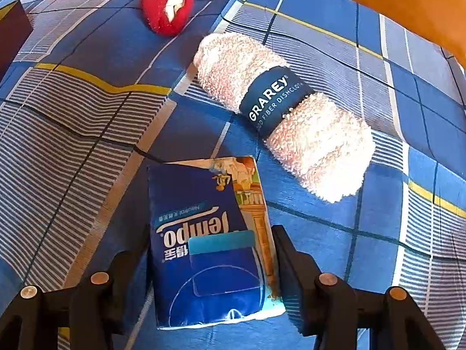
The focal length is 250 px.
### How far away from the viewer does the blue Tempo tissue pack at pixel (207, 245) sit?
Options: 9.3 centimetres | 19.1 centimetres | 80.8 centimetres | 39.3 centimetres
9.3 centimetres

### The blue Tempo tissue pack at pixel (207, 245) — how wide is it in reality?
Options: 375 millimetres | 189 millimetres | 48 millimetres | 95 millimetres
48 millimetres

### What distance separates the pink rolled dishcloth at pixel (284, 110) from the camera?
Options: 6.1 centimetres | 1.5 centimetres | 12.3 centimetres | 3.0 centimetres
12.3 centimetres

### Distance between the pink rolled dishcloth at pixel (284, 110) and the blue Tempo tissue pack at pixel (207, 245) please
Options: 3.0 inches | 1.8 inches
3.0 inches

